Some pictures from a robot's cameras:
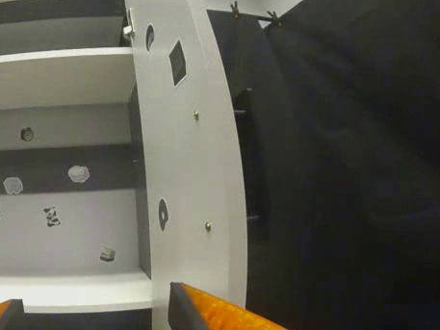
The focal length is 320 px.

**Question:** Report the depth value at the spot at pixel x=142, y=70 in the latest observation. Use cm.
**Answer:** 47.3

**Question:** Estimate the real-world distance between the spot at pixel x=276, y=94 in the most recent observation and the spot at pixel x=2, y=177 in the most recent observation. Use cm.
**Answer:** 113.1

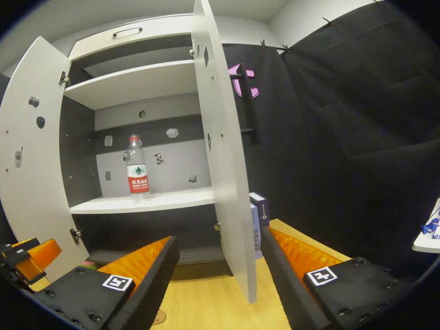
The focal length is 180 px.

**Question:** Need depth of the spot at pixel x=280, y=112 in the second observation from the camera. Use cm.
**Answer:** 111.0

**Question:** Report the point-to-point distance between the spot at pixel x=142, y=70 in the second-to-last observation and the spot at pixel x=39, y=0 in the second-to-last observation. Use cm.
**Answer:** 27.8

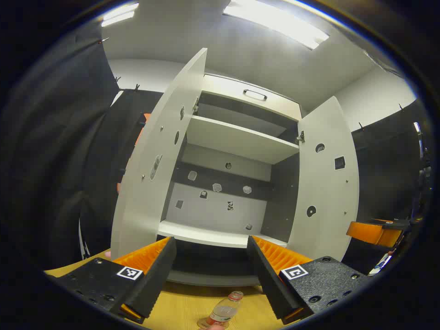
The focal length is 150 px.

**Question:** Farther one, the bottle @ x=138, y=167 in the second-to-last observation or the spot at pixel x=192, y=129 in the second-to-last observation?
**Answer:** spot at pixel x=192, y=129 in the second-to-last observation

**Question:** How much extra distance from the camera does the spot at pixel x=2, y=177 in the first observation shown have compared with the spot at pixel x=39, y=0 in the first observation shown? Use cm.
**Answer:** 17.2

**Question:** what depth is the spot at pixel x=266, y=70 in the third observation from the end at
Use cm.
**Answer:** 134.8

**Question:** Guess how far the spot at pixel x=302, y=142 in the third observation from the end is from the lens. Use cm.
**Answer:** 131.0

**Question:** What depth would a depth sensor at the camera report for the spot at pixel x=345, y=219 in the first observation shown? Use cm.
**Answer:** 114.6

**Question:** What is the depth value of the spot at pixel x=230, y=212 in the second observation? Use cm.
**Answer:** 30.2

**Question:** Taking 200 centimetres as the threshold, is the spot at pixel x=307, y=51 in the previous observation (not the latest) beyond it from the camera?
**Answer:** no

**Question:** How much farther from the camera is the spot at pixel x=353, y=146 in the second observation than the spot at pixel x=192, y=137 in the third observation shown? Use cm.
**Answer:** 15.5

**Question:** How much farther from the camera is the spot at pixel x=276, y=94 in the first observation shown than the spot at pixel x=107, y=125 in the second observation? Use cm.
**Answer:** 65.0

